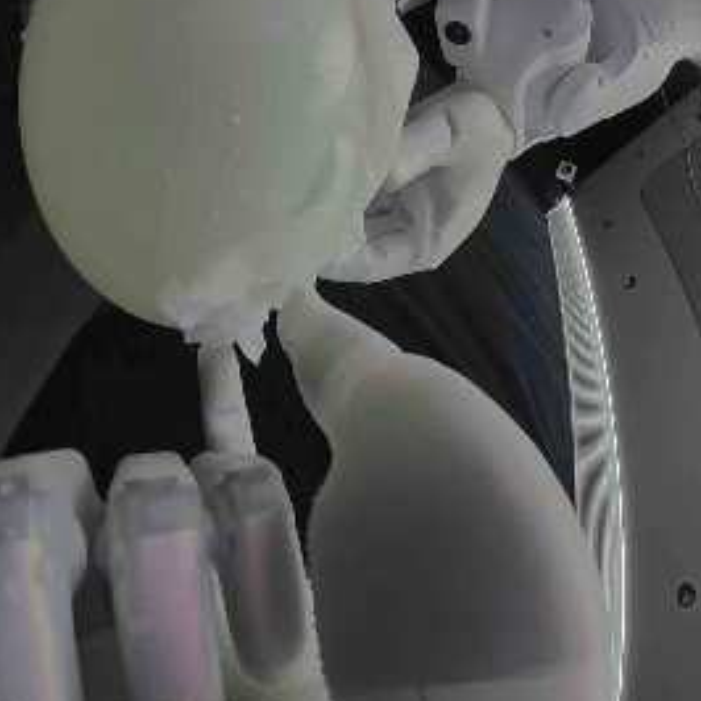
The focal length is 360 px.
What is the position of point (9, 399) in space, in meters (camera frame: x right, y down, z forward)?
(-0.247, 0.018, 0.183)

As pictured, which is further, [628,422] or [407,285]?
[628,422]

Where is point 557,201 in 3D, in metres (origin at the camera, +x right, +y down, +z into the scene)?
(1.583, -0.952, 2.454)

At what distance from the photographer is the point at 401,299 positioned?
1.041 metres

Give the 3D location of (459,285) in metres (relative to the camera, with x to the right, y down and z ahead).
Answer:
(0.396, -0.193, 1.271)

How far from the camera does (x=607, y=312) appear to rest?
5.612ft

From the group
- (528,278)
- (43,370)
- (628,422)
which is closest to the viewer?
(43,370)

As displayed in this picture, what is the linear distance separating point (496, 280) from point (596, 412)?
28.59 inches

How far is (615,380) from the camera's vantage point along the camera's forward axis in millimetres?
1502

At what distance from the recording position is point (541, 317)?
1.696m

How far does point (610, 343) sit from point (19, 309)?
2136mm

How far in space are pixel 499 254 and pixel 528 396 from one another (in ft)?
1.843

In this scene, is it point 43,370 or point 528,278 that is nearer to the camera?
point 43,370

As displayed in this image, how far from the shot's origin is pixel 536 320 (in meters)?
1.640

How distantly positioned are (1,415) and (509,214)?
2.177m

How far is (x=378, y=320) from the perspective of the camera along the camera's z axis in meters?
0.948

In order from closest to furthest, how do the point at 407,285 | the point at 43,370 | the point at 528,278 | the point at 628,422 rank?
the point at 43,370
the point at 407,285
the point at 628,422
the point at 528,278

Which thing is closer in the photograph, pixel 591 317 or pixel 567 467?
pixel 567 467

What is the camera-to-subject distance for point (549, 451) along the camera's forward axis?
52.07 inches

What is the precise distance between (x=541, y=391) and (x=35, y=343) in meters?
1.644

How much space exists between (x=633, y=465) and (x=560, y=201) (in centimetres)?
179.3

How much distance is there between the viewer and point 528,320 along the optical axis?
156.9 centimetres

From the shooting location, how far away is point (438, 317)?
1.122 metres
